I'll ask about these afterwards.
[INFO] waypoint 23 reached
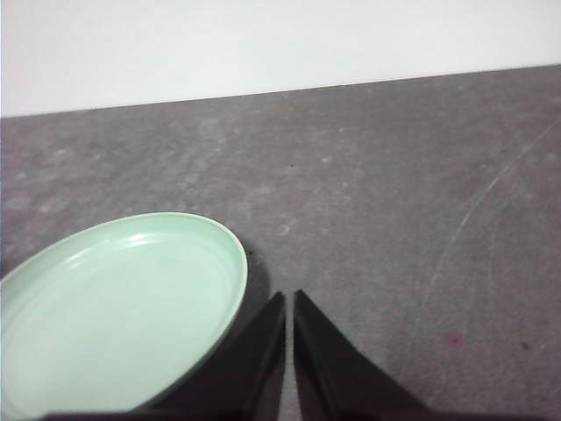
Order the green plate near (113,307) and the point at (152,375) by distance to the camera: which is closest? point at (152,375)
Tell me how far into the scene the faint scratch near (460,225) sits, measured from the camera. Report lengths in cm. 32.9
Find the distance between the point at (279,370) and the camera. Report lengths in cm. 10.5
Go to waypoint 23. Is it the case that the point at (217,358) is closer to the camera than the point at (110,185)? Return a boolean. True
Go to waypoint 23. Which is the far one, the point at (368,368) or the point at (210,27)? point at (210,27)
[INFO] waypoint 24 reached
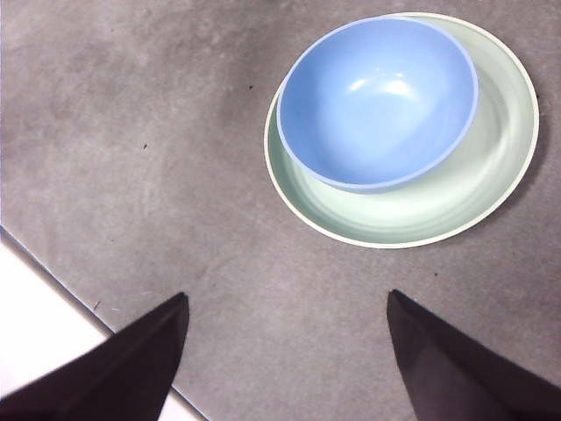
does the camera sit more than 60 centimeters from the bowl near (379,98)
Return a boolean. False
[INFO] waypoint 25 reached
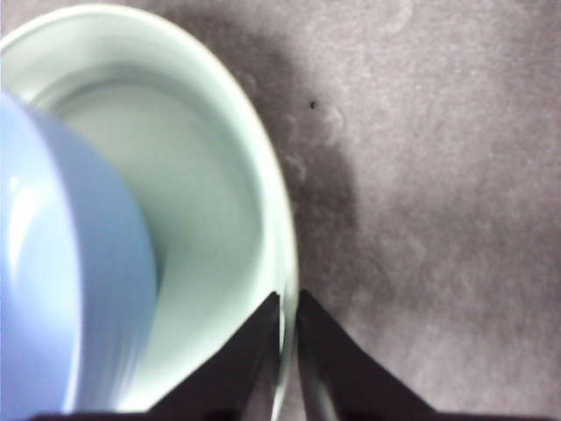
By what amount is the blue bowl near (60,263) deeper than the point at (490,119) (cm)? 4.8
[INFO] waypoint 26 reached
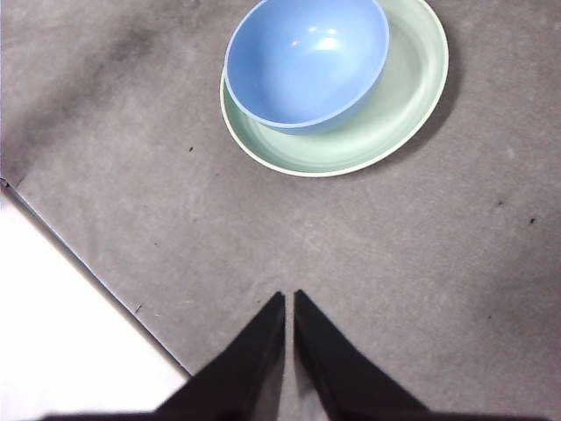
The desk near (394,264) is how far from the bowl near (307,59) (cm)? 20.4
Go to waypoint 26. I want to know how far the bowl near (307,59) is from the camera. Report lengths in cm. 37.1
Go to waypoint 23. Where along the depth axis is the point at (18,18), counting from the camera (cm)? 69.5
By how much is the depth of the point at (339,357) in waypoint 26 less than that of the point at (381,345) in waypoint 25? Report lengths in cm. 4.7
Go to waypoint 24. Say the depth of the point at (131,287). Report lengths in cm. 34.9
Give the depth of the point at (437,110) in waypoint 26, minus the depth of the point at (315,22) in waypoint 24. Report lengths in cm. -5.5
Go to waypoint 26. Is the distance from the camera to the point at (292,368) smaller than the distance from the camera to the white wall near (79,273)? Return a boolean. True
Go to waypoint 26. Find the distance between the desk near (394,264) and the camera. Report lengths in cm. 30.6
